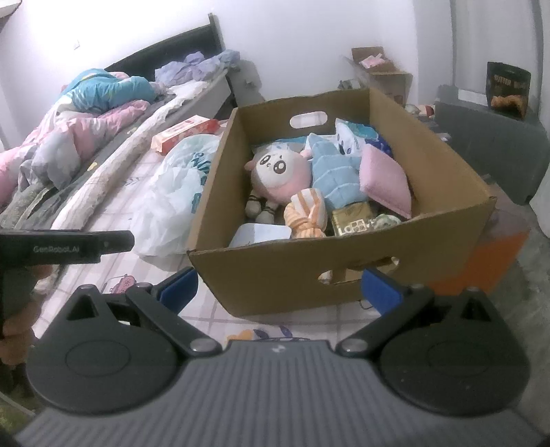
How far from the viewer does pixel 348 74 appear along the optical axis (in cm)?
178.7

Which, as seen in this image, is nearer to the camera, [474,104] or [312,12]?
[474,104]

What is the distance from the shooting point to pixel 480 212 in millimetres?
176

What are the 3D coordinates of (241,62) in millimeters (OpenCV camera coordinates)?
(-324, -1235, 1816)

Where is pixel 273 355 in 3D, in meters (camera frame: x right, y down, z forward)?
(-0.002, 0.033, 0.054)

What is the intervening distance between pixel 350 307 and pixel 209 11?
2.240 m

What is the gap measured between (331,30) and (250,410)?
2141mm

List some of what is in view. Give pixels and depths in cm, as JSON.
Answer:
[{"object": "white plastic bag", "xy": [175, 192], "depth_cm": 30.0}, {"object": "light blue plush", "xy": [335, 171], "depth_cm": 32.6}, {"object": "grey cabinet", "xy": [491, 144], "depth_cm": 75.2}, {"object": "round pink-and-white plush doll", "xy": [280, 175], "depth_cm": 36.4}, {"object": "orange striped plush", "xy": [305, 214], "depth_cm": 29.4}, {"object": "pink cushion", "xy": [384, 181], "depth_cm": 29.2}]

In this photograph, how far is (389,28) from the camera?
1367 millimetres

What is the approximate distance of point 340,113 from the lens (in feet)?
1.495

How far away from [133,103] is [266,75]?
3.804ft

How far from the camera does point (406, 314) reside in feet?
0.227

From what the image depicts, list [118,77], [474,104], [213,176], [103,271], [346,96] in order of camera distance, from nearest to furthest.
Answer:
[213,176]
[103,271]
[346,96]
[474,104]
[118,77]

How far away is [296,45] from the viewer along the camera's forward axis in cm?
168.7

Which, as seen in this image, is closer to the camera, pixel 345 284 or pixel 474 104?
pixel 345 284

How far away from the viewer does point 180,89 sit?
1.318 meters

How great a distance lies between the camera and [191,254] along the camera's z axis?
0.626 feet

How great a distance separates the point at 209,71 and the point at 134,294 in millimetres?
1702
